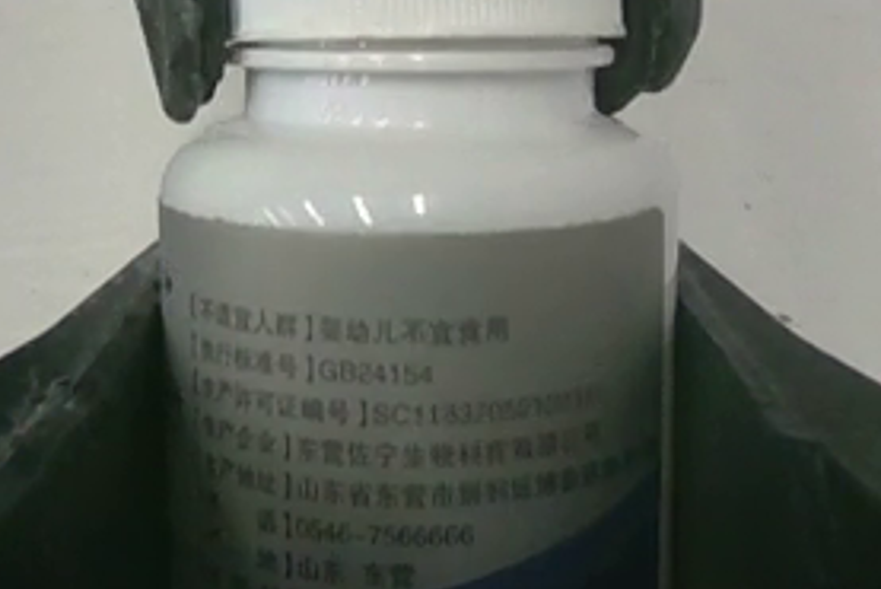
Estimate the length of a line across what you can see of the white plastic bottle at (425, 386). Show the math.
Actual size ≈ 4.4 cm
Edges: (173, 386), (666, 386)
Size in the image = 666 − 173 = 493 px
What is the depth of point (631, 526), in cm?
10.9
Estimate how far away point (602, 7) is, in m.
0.112
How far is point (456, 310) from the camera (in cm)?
9.9
